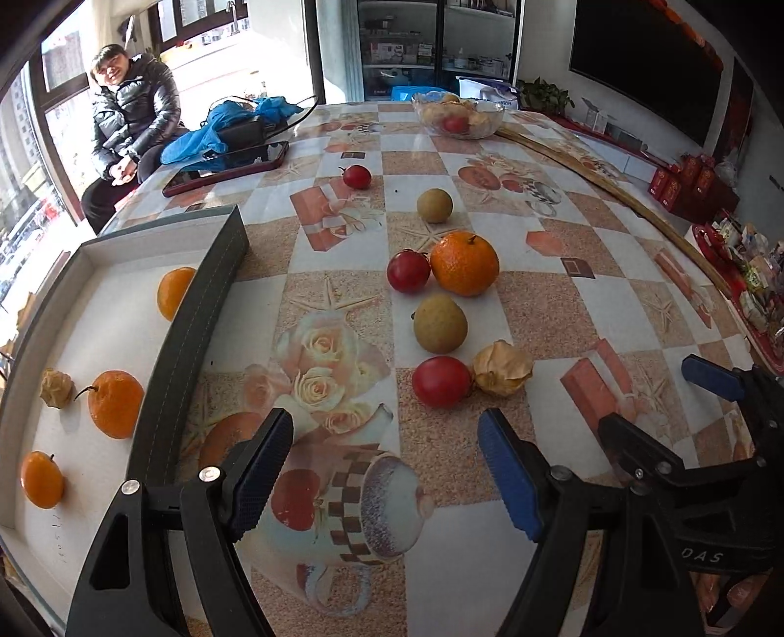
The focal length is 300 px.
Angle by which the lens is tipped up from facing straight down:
37 deg
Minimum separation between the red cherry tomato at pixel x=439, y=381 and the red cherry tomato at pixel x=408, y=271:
4.8 centimeters
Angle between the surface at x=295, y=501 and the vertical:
88 deg
